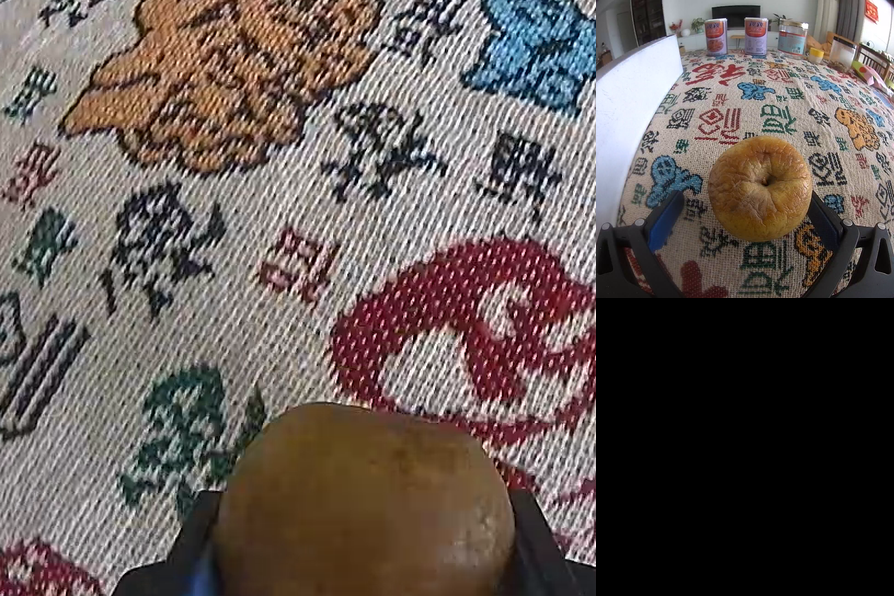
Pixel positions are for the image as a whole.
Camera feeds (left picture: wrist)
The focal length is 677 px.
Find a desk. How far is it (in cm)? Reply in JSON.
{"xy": [572, 43], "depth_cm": 18.1}
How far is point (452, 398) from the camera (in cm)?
15.4
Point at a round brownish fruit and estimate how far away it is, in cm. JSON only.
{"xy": [361, 546], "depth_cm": 9.2}
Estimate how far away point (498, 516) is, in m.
0.10
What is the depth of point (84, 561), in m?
0.15
